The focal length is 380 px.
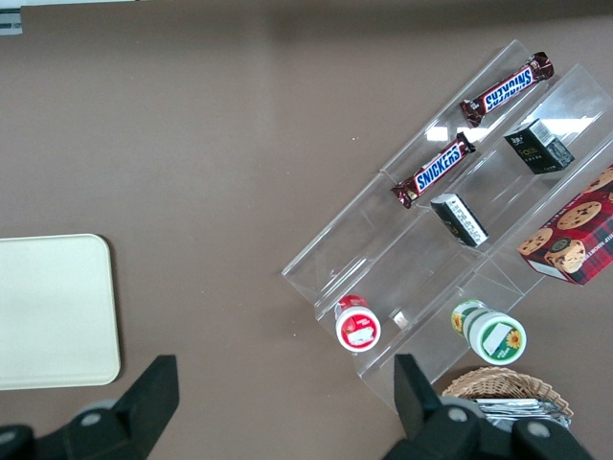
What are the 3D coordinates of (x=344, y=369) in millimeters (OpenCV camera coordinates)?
(53, 235, 627)

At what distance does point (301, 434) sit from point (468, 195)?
47.7cm

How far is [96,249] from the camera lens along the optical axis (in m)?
0.600

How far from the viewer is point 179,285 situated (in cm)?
61.3

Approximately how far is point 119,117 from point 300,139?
28.2 cm

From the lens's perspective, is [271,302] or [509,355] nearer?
[509,355]

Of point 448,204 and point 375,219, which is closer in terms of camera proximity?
point 448,204

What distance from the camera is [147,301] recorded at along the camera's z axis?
0.614m

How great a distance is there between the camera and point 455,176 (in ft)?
1.923

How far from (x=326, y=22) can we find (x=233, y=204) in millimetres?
315

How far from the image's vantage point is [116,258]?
60.6 centimetres

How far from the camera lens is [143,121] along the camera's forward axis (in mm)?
593

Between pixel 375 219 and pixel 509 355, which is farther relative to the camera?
pixel 375 219

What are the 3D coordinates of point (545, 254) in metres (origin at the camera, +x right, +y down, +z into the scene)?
(0.257, 0.030, 0.423)

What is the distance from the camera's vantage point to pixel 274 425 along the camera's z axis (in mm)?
634

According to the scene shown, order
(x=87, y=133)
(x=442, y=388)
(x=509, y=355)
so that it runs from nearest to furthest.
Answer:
(x=509, y=355) < (x=87, y=133) < (x=442, y=388)

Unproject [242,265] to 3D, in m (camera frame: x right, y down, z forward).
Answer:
(-0.112, 0.062, 0.612)

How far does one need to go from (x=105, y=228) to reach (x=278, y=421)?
0.419 m

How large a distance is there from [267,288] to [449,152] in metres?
0.342

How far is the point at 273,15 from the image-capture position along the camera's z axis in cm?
58.3

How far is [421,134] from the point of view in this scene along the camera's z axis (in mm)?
602

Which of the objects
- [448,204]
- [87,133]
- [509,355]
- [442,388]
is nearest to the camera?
[509,355]

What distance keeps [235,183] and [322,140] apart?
15.4 centimetres
